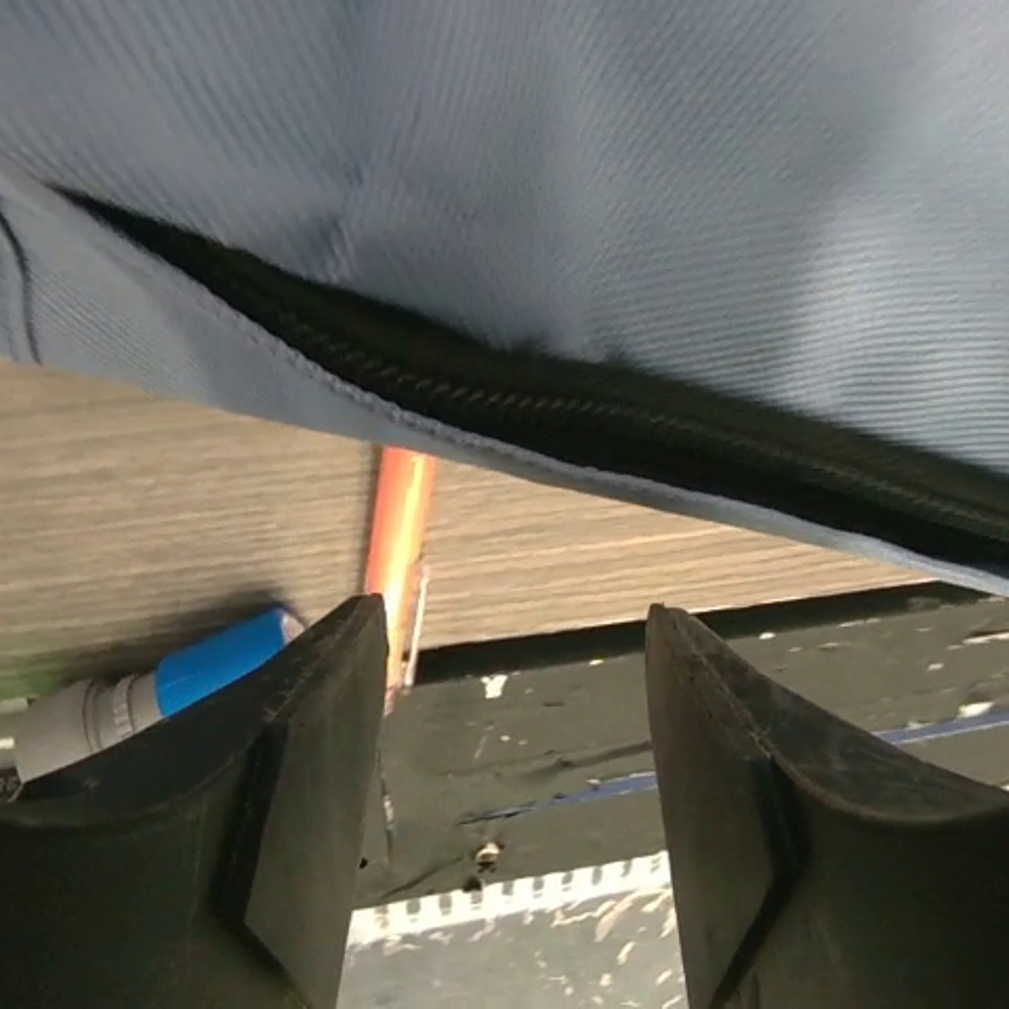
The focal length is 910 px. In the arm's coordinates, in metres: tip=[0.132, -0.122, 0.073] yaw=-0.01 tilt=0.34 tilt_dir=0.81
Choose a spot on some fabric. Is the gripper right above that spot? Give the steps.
Fabric: at (1007, 230)
Going straight down, the gripper lands at: (443, 426)
Offset right in the image ≈ 0.039 m
Offset up in the image ≈ 0.073 m
Image right, in the arm's axes = (cos(yaw), sin(yaw)) = (cos(-0.01), sin(-0.01)) = (1.000, -0.010)
Image up, in the arm's axes = (-sin(yaw), cos(yaw)) = (0.010, 1.000)
Move = offset right × image right + offset up × image up = 0.039 × (1.000, -0.010) + 0.073 × (0.010, 1.000) = (0.040, 0.073) m
Goal = tip + move = (0.132, -0.122) + (0.040, 0.073) = (0.172, -0.049) m
Distance to move = √(0.040² + 0.073²) = 0.083 m
Lined up (within 0.02 m)? 0.083 ≥ 0.02, so no
